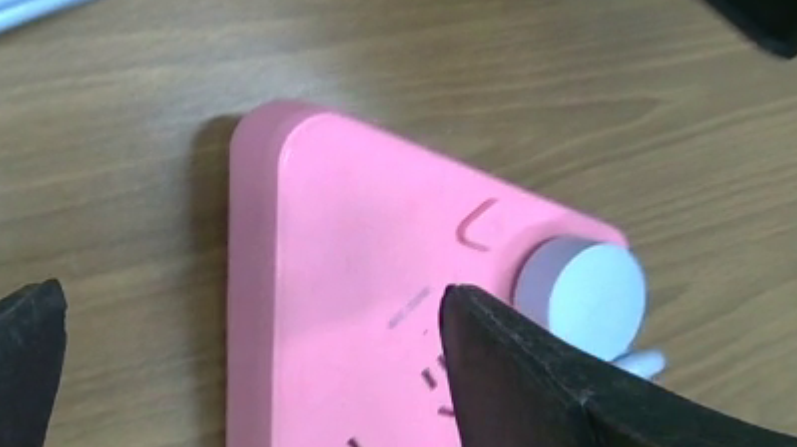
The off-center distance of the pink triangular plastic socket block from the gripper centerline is 24 mm to the right.
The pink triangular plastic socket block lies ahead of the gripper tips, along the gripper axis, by 44 mm.
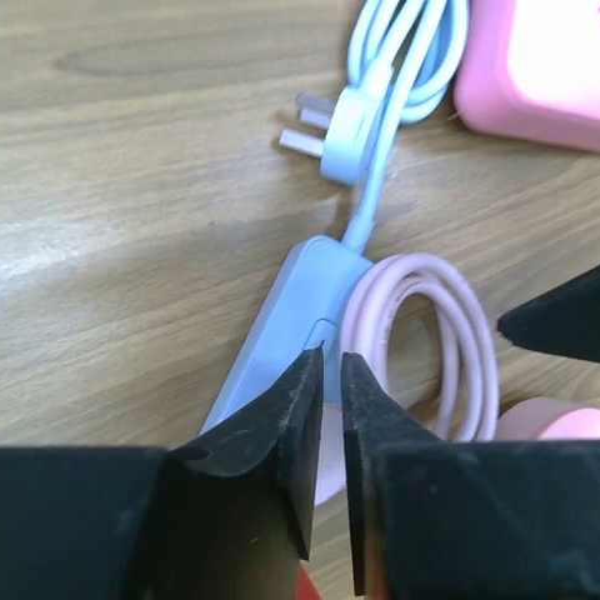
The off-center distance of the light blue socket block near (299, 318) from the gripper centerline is 14 mm to the left.
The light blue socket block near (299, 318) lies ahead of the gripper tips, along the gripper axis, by 32 mm.
